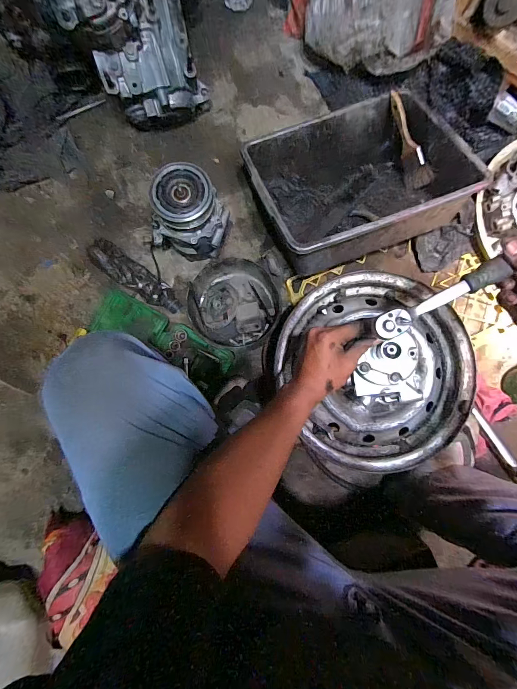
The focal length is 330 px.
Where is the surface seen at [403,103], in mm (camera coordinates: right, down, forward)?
(296, -494, 671)

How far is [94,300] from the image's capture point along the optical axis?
2.455 ft

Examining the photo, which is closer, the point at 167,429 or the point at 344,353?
the point at 167,429

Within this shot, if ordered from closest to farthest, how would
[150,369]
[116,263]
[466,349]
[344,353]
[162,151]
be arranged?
1. [150,369]
2. [344,353]
3. [466,349]
4. [116,263]
5. [162,151]

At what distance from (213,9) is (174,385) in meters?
0.965

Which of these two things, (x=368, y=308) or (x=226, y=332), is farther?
(x=226, y=332)

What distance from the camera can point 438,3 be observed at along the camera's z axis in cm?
62.2

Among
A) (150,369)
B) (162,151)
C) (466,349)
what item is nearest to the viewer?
(150,369)

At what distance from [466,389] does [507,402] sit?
8.24 inches

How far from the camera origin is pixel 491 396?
71.0 cm

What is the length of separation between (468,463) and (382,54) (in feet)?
2.888

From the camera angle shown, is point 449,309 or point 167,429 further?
point 449,309

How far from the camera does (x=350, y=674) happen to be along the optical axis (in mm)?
338

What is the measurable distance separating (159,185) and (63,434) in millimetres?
446

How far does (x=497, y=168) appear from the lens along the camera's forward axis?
733 millimetres

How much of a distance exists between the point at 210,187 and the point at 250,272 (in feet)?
0.655

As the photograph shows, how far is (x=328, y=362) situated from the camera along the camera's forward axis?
42.4cm

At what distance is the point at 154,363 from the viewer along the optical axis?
0.346m

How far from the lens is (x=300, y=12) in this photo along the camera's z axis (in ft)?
2.539

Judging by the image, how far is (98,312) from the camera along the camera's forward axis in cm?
74.5

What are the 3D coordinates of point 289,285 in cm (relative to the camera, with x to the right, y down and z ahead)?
(7.0, -13.4, 74.7)

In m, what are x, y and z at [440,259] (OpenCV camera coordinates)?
(0.417, -0.195, 0.749)

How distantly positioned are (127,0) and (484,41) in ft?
2.259
